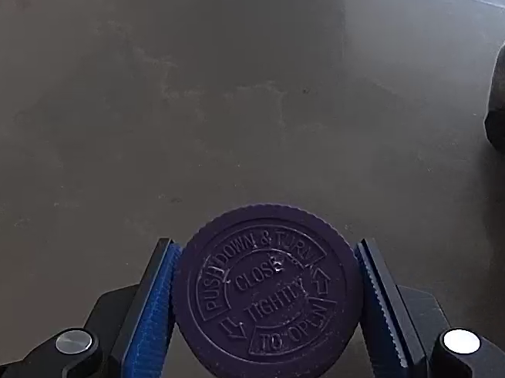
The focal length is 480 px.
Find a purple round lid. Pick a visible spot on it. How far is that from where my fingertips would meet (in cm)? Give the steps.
Where the fingertips would meet: at (261, 265), depth: about 13.1 cm
Purple round lid: at (267, 294), depth: about 10.4 cm
Forward = object depth - fingertip depth = 10.4 - 13.1 = -2.7 cm
Right of the fingertips: about 0.1 cm
Down from the fingertips: about 0.0 cm
Straight-line distance = sqrt(forward^2 + right^2 + down^2) = sqrt((-2.7)^2 + 0.1^2 + 0.0^2) = 2.7 cm
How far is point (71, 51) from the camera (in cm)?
30.2
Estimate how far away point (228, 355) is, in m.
0.097
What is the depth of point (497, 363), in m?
0.071
